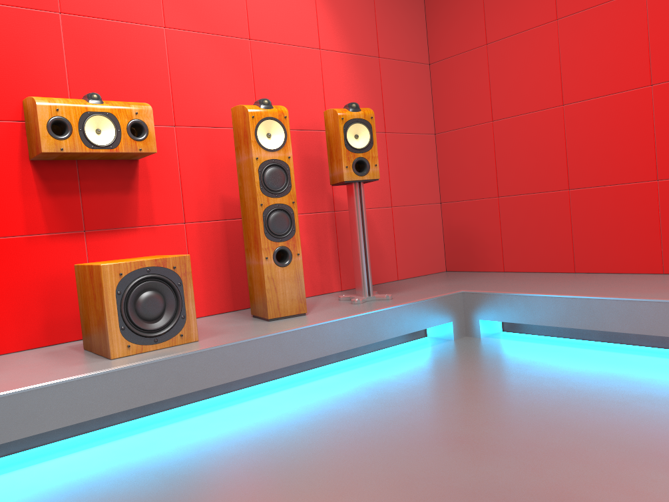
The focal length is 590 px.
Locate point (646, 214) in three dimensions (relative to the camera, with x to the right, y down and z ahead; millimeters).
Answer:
(1684, -196, 3197)

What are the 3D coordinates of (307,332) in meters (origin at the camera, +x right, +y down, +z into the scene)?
(-0.12, 0.35, 2.56)

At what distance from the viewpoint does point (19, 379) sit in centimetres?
203

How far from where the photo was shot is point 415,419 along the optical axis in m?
1.99

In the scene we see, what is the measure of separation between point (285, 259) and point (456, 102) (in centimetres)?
198

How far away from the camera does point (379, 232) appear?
3.91 meters

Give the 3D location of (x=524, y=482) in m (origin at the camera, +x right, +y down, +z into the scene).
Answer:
(0.47, 0.58, 1.48)

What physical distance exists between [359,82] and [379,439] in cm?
260

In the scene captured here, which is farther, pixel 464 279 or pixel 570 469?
pixel 464 279

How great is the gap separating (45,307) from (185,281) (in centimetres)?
73

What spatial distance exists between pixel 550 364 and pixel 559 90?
179 cm

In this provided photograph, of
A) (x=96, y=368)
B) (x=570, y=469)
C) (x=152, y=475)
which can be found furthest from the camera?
(x=96, y=368)

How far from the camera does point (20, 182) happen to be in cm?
258

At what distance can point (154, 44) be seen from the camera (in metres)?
2.97

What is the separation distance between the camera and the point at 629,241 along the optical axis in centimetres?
328

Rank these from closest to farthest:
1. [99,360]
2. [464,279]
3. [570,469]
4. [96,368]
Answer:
[570,469] → [96,368] → [99,360] → [464,279]

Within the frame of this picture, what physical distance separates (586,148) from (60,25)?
9.30ft

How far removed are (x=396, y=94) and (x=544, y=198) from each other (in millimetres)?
1216

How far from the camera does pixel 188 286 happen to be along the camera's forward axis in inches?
94.7

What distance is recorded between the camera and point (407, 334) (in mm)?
3228

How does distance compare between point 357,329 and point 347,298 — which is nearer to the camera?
point 357,329

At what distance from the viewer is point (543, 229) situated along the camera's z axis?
3682mm
